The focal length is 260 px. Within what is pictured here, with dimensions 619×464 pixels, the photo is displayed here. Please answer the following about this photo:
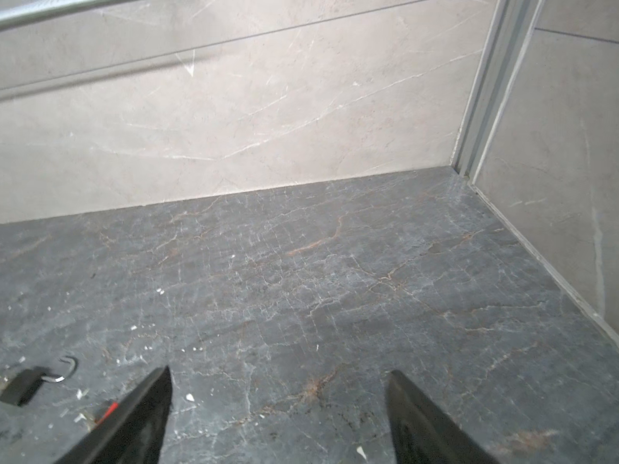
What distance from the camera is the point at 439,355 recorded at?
10.47 inches

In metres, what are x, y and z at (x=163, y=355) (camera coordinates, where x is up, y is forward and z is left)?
(-0.130, 0.275, 0.165)

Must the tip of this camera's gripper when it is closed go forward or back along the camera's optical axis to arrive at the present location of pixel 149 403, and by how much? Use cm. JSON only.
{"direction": "back", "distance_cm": 2.6}

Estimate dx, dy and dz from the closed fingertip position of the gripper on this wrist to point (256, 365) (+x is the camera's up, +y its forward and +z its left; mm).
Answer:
(-79, 172, 44)

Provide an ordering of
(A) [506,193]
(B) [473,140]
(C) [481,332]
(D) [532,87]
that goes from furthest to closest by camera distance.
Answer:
(B) [473,140] → (A) [506,193] → (D) [532,87] → (C) [481,332]

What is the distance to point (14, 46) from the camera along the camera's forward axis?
341 millimetres

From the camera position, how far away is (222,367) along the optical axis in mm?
264

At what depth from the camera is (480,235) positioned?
0.371m

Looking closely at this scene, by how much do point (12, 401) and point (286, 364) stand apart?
0.958 ft

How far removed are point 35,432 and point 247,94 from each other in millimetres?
470

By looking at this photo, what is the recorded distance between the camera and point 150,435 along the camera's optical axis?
0.211ft

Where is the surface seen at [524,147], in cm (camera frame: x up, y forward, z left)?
(11.3, 41.4, -30.1)

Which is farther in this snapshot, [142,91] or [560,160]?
[142,91]

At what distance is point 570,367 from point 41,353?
21.81 inches

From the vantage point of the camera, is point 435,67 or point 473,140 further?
point 473,140

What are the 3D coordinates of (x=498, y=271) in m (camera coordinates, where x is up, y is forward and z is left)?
(-0.043, 0.329, -0.214)

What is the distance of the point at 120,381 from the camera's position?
25.7 cm

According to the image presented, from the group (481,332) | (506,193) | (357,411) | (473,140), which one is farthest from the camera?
(473,140)

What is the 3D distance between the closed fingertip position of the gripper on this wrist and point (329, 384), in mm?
181

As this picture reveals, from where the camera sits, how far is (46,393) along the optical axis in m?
0.250

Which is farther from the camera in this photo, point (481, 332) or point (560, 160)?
point (560, 160)

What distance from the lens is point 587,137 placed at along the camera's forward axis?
0.336 metres

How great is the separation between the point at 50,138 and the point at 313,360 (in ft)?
1.890

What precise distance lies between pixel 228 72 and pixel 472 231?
413 millimetres

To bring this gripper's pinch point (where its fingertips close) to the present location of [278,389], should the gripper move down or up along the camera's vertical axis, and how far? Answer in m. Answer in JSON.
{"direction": "down", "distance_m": 0.091}

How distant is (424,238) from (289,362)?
0.236 m

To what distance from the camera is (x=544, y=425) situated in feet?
0.745
